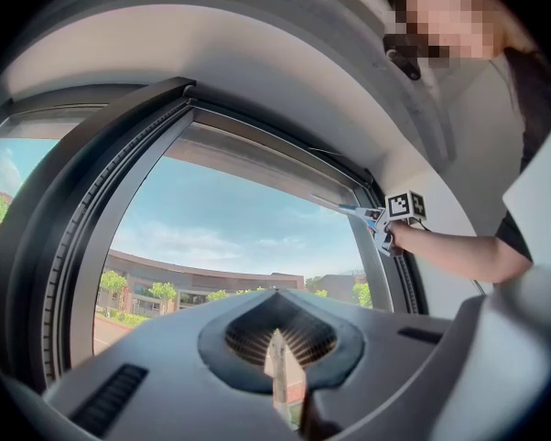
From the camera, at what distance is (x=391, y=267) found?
1.367ft

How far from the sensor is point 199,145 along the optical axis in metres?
0.407

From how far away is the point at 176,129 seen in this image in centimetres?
27.6

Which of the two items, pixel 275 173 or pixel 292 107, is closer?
pixel 292 107

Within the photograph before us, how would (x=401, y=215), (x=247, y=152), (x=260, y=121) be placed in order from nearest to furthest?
(x=401, y=215) → (x=260, y=121) → (x=247, y=152)

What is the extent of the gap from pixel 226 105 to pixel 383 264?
757 millimetres

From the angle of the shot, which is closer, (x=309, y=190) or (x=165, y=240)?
(x=165, y=240)

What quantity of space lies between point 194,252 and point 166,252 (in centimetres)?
6.9

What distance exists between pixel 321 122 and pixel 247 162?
0.314 m

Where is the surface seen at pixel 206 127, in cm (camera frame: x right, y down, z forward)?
(-22.6, -30.5, 37.3)

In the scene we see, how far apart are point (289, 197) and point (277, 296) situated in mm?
437

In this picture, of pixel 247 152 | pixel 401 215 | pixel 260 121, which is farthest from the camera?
pixel 247 152

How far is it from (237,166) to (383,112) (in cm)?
59.5

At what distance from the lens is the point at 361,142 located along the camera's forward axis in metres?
0.488

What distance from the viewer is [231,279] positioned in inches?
12.48

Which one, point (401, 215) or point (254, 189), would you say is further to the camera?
point (254, 189)

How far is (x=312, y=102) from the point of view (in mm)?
368

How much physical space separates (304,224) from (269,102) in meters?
0.436

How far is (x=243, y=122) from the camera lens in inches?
12.93

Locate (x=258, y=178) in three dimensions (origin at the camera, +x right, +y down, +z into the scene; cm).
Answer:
(-6.0, -14.8, 47.4)

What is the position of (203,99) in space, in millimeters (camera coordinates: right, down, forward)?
(-198, -334, 280)

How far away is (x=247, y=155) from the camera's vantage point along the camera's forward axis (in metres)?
0.476

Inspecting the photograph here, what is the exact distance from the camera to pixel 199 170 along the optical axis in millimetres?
387
